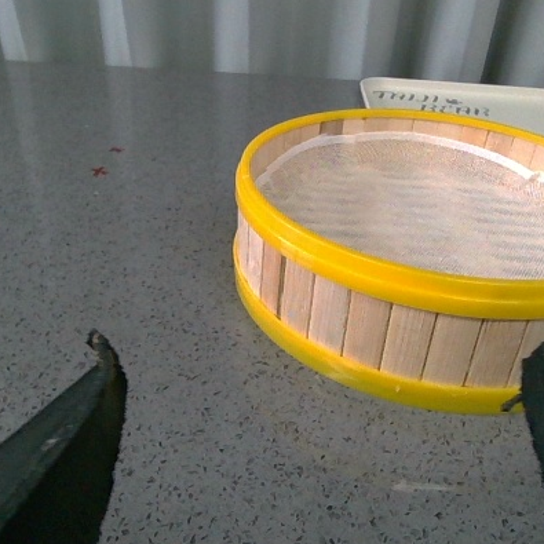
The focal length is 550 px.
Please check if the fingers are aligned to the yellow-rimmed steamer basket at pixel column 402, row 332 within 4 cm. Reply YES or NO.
NO
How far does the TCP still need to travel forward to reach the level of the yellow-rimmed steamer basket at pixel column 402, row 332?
Roughly 3.9 in.
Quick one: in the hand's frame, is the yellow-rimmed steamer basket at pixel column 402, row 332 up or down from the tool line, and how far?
Down 2.6 in.
